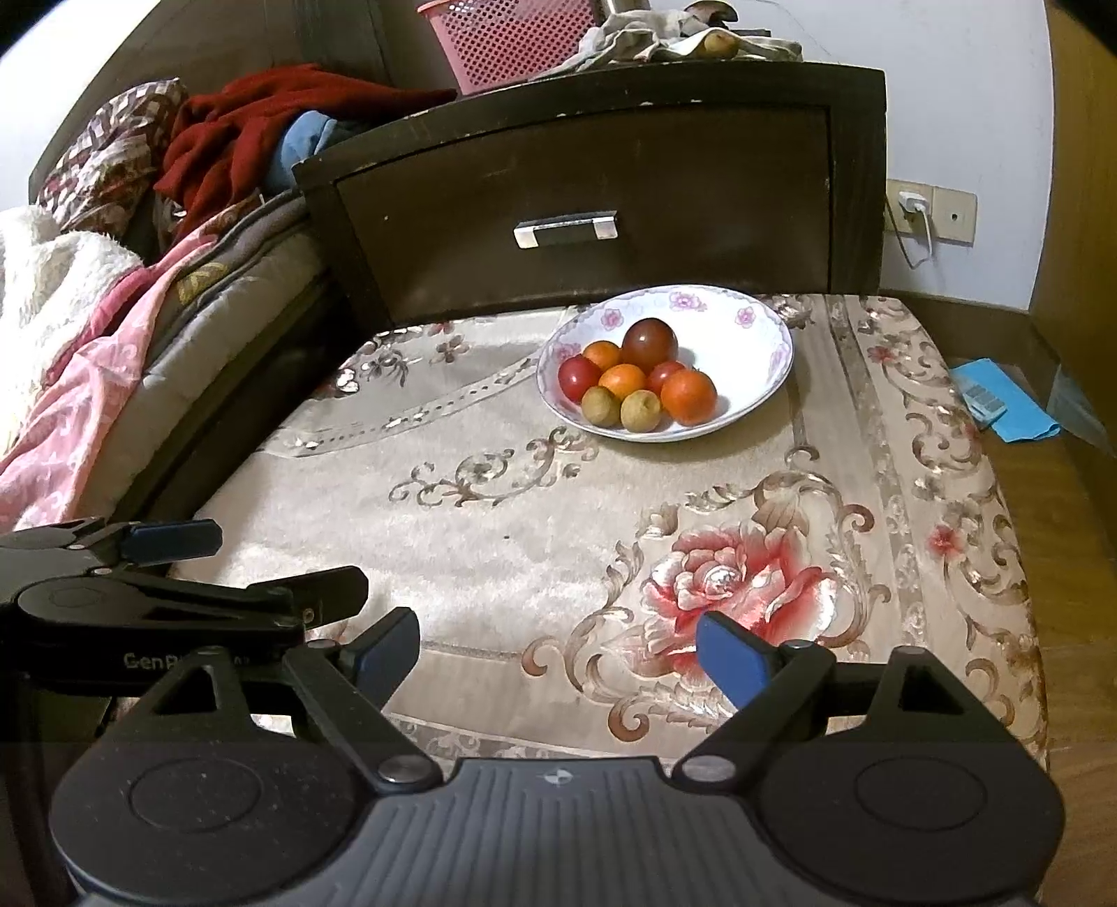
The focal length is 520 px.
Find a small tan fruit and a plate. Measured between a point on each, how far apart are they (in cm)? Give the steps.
Small tan fruit: at (641, 411), depth ≈ 31.3 cm
Plate: at (731, 335), depth ≈ 36.9 cm
Gap across the image ≈ 10.7 cm
Depth gap = 36.9 - 31.3 = 5.6 cm
Distance = √(gap across the image² + depth gap²) = √(10.7² + 5.6²) = 12.1 cm
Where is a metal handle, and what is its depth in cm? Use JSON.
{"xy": [572, 228], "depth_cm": 39.6}
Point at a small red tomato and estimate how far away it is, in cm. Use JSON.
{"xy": [579, 372], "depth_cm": 34.7}
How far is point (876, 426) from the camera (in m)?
0.29
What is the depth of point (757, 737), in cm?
6.2
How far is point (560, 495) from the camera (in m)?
0.33
